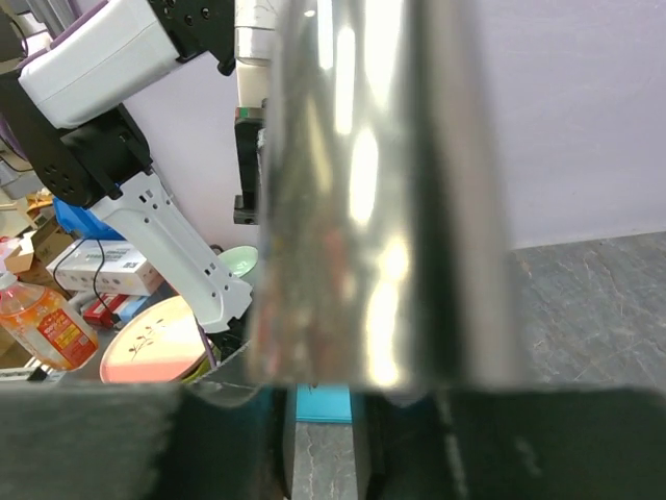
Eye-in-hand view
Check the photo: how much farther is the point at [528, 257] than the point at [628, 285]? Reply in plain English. It's 9.8 cm deeper.
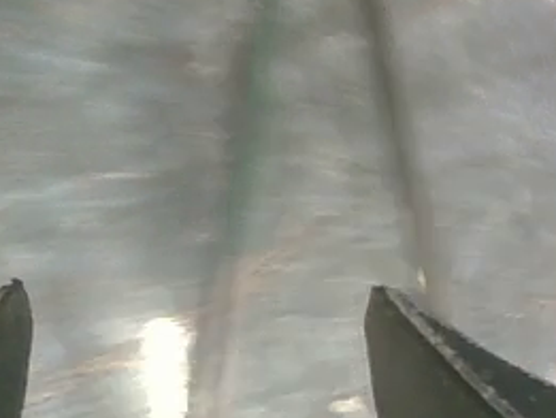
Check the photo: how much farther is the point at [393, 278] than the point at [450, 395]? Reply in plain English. It's 17.4 cm deeper.
